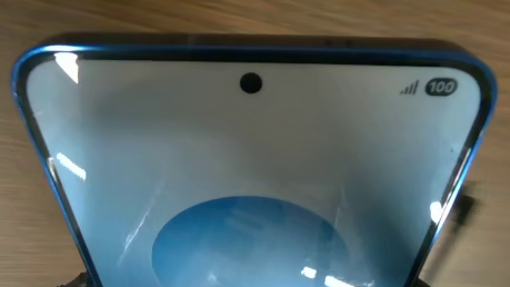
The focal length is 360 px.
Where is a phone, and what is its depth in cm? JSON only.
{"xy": [257, 158], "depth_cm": 6.5}
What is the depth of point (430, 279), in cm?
25.1
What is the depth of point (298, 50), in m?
0.06
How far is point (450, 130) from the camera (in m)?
0.06
